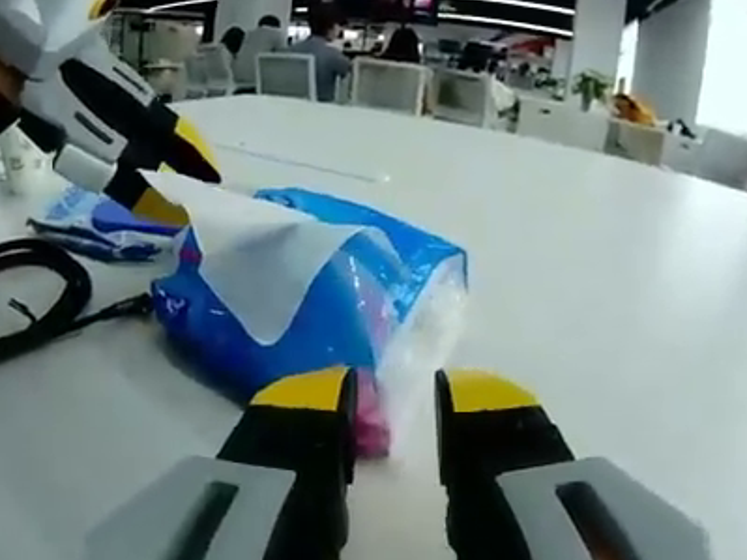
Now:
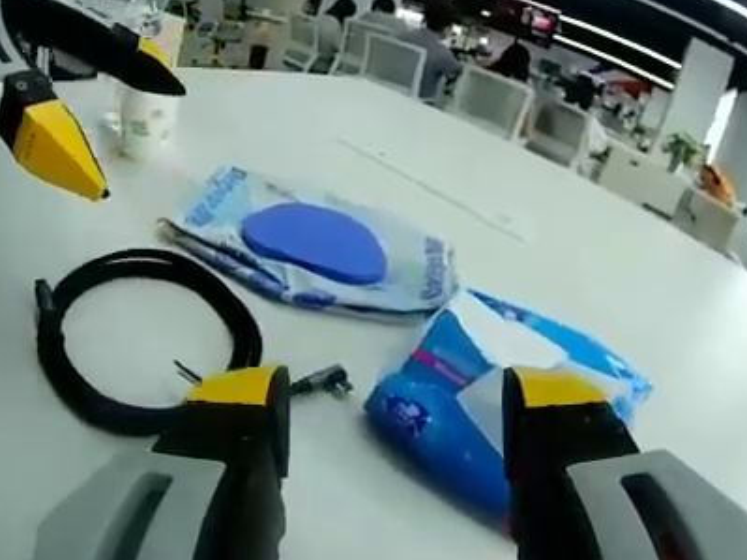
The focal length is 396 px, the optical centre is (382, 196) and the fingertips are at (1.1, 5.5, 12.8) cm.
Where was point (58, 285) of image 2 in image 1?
out of view
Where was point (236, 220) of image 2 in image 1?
[88, 210]
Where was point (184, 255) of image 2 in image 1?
[40, 239]
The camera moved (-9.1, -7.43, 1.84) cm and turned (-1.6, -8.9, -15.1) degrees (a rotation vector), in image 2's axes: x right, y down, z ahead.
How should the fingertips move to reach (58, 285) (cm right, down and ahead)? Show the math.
Match in image 1: out of view, so can't triangulate
Depth by eye ≈ 16.8 cm
Right of the camera ≈ -18.8 cm
Down from the camera ≈ 5.2 cm
Offset = (right, down, depth) − fingertips = (-18.8, 5.2, 16.8) − (1.1, 5.5, 12.8) = (-19.9, -0.3, 4.0) cm
Between the fingers? no
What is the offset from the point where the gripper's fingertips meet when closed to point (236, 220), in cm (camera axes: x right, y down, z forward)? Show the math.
Match in image 1: (88, 210)
Lens distortion: too large to triangulate
Depth by eye ≈ 29.4 cm
Right of the camera ≈ -11.4 cm
Down from the camera ≈ 1.9 cm
Offset = (right, down, depth) − fingertips = (-11.4, 1.9, 29.4) − (1.1, 5.5, 12.8) = (-12.5, -3.6, 16.6) cm
Between the fingers? no
